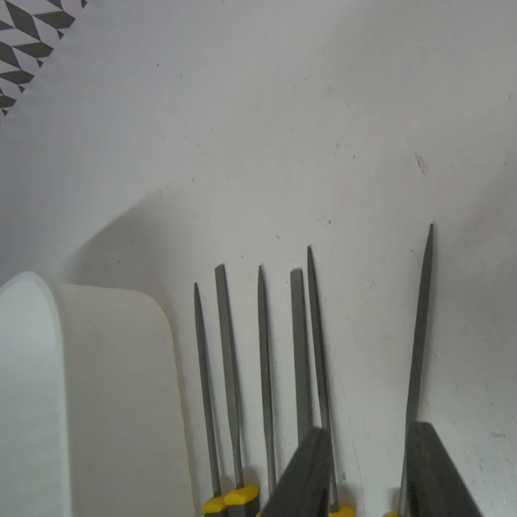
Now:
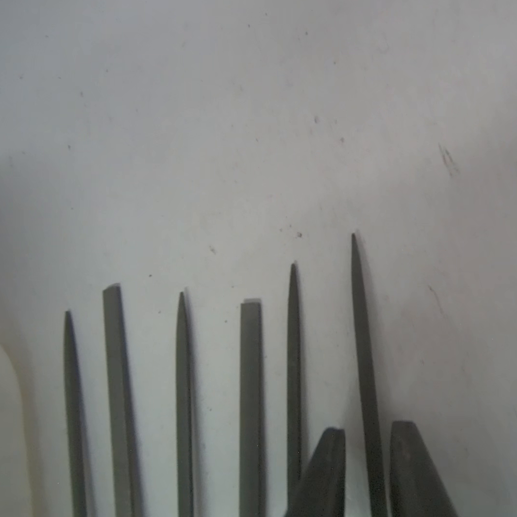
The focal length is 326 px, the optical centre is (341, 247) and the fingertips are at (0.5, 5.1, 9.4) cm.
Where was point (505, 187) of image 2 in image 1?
[458, 177]
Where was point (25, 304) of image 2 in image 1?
[171, 280]
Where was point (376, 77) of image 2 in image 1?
[375, 112]
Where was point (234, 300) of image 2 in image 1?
[289, 269]
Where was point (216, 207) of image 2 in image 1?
[278, 208]
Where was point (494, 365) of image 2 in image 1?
[453, 299]
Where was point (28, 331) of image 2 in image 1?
[173, 297]
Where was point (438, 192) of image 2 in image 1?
[415, 185]
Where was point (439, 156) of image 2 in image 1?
[415, 160]
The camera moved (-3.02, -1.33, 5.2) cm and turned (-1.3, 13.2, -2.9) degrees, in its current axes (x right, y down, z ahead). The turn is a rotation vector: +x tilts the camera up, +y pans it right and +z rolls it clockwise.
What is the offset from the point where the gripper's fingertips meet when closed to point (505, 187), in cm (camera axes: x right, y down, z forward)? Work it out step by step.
In image 1: (458, 177)
Lens distortion: small
With the camera's turn undone = (458, 177) rotated by (1.3, -13.2, 2.9) degrees = (382, 177)
Disparity in x = 382 − 505 = -123 px
Pixels from centre = 382 − 341 = 41 px
Depth = (focal length × move right − pixels from centre × move ahead) / disparity = (326 × (-3.02) − 41 × 5.2) / (-123) = (-984.52 − 213.2) / (-123) = -1197.72 / (-123) = 9.7 cm
Right of the camera = (x − centre x) × depth / focal length = (505 − 341) × 9.7 / 326 = 4.9 cm
Down from the camera = (y − centre y) × depth / focal length = (187 − 247) × 9.7 / 326 = -1.8 cm
From the fingertips = (right, down, depth) − fingertips = (4.9, -1.8, 9.7) − (0.5, 5.1, 9.4) = (4.4, -6.9, 0.3) cm
Between the fingers? no
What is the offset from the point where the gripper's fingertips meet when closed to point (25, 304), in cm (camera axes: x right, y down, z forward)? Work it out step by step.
In image 1: (171, 280)
Lens distortion: small
With the camera's turn undone = (171, 280) rotated by (1.3, -13.2, 2.9) degrees = (59, 265)
Disparity in y = 265 − 304 = -39 px
Pixels from centre = 265 − 247 = 18 px
Depth = (focal length × move down − pixels from centre × move ahead) / disparity = (326 × (-1.33) − 18 × 5.2) / (-39) = (-433.58 − 93.6) / (-39) = -527.18 / (-39) = 13.5 cm
Right of the camera ≈ -13.2 cm
Down from the camera ≈ 2.2 cm
From the fingertips = (right, down, depth) − fingertips = (-13.2, 2.2, 13.5) − (0.5, 5.1, 9.4) = (-13.7, -2.9, 4.1) cm
Between the fingers? no
